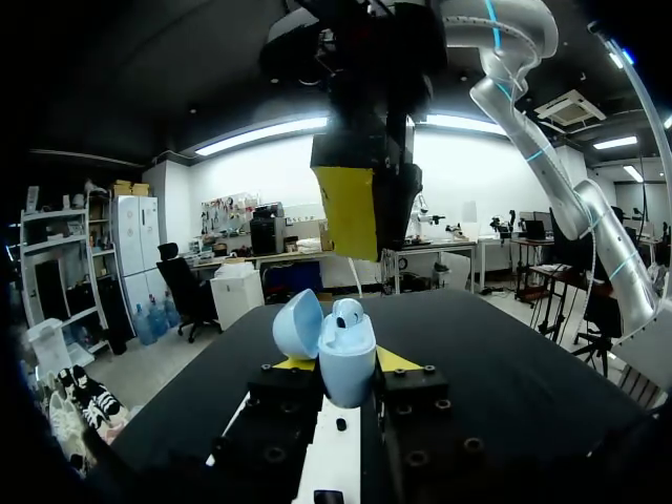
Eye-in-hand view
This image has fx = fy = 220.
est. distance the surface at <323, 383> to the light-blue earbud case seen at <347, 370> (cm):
1.7
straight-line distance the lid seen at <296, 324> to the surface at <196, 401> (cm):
30.2
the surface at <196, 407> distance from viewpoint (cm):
20.9
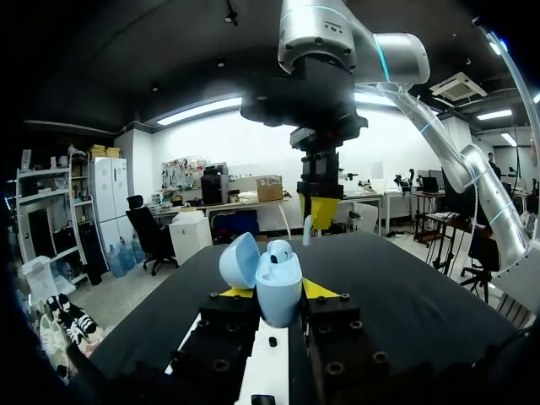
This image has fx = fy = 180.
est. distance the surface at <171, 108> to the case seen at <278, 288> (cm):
368.2
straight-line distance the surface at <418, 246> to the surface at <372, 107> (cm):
273.2
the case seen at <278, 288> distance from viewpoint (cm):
7.8
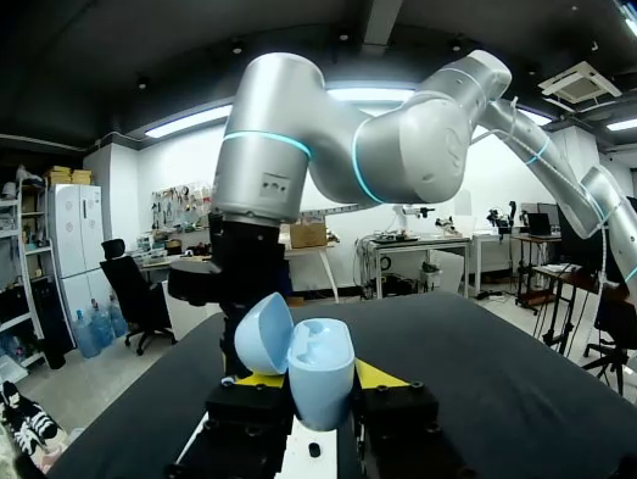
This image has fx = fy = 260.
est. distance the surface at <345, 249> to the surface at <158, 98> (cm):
324.1
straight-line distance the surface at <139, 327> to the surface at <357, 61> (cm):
387.2
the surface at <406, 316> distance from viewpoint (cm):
52.6
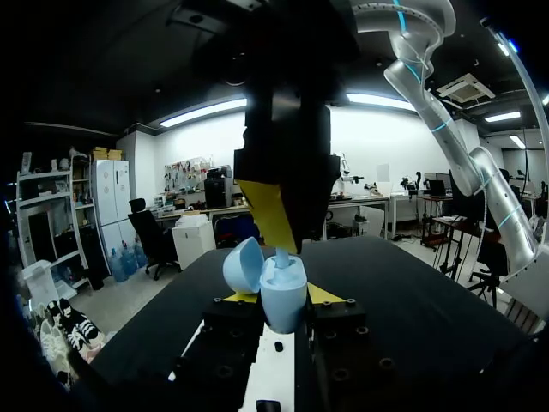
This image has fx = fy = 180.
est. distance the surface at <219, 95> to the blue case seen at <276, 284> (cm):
338.0
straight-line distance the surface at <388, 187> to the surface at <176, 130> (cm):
411.9
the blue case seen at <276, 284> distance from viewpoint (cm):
8.8
